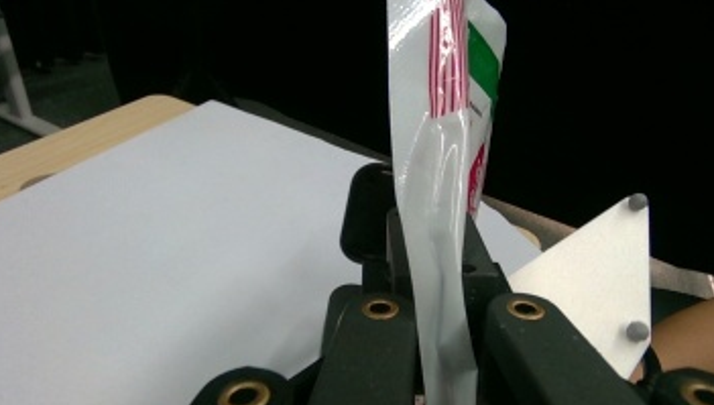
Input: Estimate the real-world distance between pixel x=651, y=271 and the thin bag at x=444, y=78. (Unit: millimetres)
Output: 1703
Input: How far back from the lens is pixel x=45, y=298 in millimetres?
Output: 358
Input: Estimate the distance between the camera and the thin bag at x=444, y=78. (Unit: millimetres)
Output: 91
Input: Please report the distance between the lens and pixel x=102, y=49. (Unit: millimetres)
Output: 2233
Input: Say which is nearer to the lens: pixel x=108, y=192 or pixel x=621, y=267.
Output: pixel x=621, y=267
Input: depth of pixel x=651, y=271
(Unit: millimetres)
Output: 1445
